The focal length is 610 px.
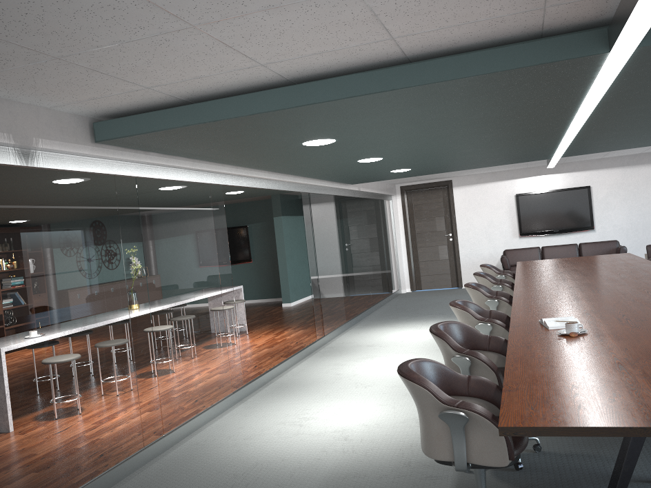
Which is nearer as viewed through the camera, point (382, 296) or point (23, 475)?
point (23, 475)

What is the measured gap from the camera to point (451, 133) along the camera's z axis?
4763mm

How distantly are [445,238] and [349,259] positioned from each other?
3798 millimetres

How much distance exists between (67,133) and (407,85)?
6.25ft

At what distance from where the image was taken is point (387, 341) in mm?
7293

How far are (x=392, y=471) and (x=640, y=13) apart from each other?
2.55 metres

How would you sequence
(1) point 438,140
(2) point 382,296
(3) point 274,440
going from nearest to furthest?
(3) point 274,440, (1) point 438,140, (2) point 382,296

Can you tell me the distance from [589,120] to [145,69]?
3606 mm

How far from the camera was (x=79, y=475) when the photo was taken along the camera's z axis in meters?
3.40

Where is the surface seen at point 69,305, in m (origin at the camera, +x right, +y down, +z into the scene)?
(-1.45, 0.35, 3.44)

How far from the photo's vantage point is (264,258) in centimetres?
1332

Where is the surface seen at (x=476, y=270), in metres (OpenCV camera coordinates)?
(2.94, 0.52, 11.96)

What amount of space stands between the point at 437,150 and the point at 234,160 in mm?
1986

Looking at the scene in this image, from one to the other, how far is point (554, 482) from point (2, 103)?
10.9 feet

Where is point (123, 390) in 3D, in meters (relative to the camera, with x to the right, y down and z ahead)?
(-1.27, 0.92, 3.82)

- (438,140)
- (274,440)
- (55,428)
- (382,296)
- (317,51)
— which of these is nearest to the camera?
(317,51)

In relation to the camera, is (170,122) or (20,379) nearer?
(20,379)

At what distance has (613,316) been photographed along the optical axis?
3.57 m

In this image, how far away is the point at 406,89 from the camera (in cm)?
304

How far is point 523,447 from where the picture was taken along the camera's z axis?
7.89 ft

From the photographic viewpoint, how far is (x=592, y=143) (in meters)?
6.71

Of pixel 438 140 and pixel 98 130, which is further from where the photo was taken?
pixel 438 140

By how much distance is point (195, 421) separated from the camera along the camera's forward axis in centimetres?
455
